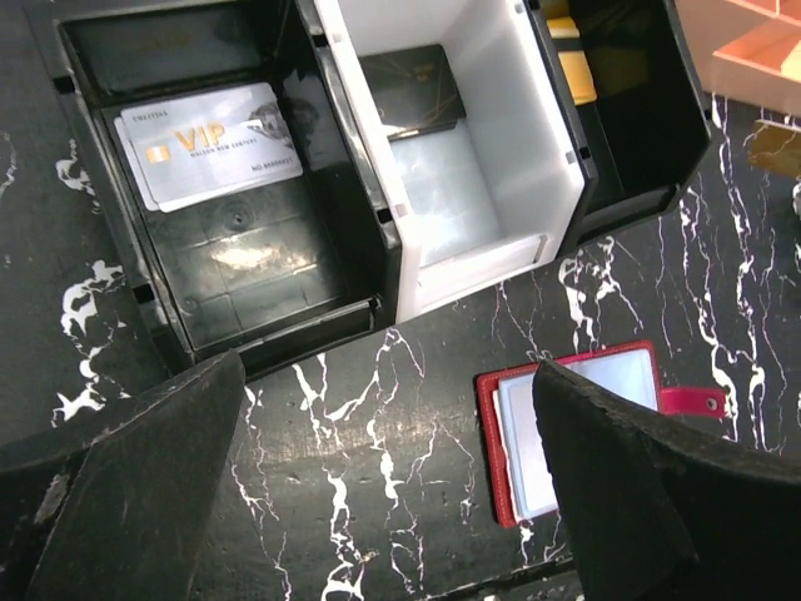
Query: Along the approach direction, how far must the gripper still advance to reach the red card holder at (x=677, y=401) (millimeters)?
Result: Around 109mm to go.
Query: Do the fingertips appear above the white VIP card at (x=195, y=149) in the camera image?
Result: No.
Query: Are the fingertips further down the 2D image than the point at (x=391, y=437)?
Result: No.
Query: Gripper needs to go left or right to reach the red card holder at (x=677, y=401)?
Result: Right, as far as I can tell.
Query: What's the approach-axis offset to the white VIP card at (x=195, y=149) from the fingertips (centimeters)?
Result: Approx. 16cm.
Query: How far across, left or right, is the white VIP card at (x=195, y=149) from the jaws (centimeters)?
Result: Looks like 11cm left.
